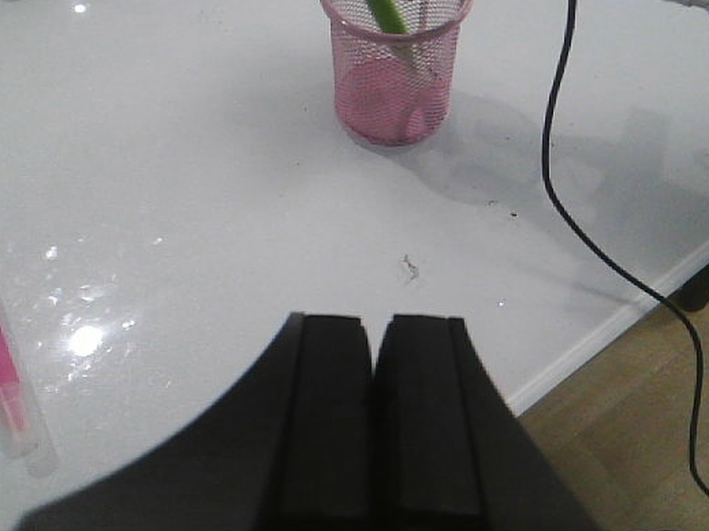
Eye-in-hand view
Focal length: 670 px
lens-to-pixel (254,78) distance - 47.8 cm
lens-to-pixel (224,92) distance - 47.2 cm
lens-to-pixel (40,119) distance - 46.4 cm
